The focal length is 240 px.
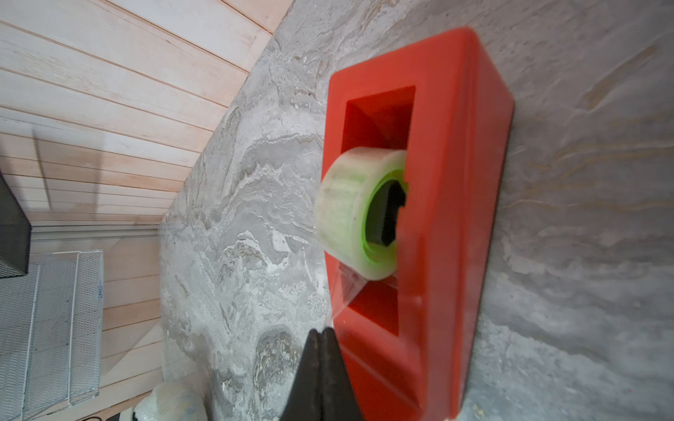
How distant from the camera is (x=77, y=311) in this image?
1.962 ft

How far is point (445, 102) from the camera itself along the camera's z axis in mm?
70

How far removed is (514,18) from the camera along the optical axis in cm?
11.1

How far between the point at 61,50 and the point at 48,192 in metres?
0.40

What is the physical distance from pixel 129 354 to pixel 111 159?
1.813ft

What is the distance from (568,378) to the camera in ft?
0.32

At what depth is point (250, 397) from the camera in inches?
11.72

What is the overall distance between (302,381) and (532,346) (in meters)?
0.11

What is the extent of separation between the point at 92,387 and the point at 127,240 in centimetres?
35.7

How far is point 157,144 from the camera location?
432 mm

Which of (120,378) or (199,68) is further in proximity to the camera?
(120,378)

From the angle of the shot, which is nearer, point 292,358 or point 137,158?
point 292,358

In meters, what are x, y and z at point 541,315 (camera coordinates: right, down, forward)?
(0.095, 0.044, 0.102)

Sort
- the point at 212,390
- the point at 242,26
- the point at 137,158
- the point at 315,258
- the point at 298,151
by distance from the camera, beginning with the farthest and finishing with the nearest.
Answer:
1. the point at 137,158
2. the point at 212,390
3. the point at 242,26
4. the point at 298,151
5. the point at 315,258

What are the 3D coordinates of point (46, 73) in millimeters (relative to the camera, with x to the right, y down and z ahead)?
(-339, -153, 287)

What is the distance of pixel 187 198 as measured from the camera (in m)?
0.51

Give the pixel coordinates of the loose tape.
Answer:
[345,295]

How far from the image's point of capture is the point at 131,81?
1.040ft
